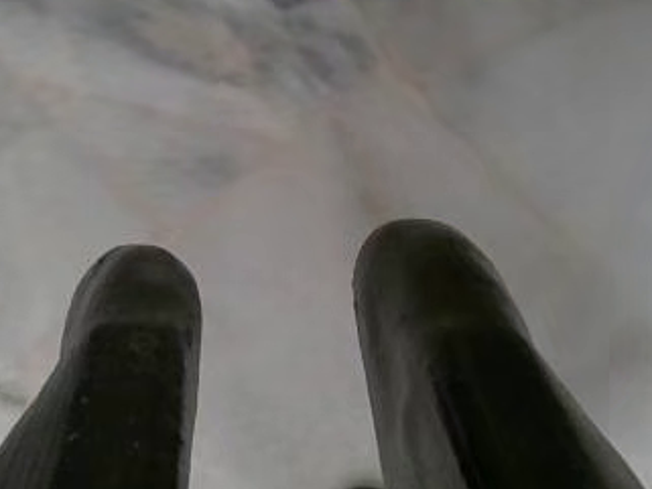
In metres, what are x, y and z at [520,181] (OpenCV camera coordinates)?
(0.159, -0.052, 0.703)

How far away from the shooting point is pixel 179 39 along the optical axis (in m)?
0.717

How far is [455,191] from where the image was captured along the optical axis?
696mm

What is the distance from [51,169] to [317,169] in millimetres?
225

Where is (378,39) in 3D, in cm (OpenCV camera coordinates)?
(4.5, -17.9, 72.7)

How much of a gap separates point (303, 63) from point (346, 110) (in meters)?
0.057

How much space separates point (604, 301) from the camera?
685 millimetres

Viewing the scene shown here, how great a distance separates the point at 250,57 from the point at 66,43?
6.57 inches

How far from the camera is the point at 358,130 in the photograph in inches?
27.63

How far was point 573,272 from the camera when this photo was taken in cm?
68.9

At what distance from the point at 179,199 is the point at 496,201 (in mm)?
261

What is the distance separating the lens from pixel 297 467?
0.640 meters

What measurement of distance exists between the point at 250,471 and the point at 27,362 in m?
0.199

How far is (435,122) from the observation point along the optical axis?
709 millimetres

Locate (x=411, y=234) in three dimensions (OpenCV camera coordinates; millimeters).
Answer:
(10, -1, 101)

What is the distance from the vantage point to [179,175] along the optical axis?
0.683 m

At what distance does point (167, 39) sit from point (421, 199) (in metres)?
0.262

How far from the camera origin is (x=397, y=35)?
0.730 m
